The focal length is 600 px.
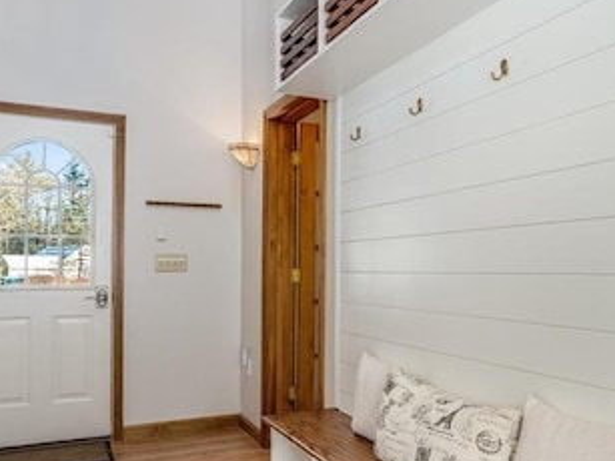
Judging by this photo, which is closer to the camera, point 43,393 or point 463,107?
point 463,107

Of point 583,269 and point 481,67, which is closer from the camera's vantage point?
point 583,269

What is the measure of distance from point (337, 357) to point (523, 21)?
5.81ft

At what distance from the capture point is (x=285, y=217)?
12.8 feet

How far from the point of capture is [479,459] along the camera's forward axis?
1615 mm

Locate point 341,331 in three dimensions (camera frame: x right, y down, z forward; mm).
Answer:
(173, 501, 2887)

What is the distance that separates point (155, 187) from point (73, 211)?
1.81 ft

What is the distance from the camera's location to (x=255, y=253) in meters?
4.13

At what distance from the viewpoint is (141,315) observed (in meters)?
4.17

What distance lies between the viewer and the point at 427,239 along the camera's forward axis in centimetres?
222

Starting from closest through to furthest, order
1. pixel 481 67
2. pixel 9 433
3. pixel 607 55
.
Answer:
1. pixel 607 55
2. pixel 481 67
3. pixel 9 433

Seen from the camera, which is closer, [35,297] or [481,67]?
[481,67]

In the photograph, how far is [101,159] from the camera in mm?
4151

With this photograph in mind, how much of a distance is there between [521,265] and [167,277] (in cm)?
301

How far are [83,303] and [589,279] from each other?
3.41 meters

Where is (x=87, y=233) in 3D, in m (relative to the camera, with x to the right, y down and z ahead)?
(-1.46, 0.03, 4.10)

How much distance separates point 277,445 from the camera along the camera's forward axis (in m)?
2.64

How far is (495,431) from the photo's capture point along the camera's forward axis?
1.63 metres

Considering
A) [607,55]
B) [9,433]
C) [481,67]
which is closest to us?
[607,55]

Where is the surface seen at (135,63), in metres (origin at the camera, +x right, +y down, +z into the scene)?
(-1.17, -1.14, 4.30)

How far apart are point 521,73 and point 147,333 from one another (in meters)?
3.22

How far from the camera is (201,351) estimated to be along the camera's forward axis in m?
4.33

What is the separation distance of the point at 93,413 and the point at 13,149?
1.80 meters
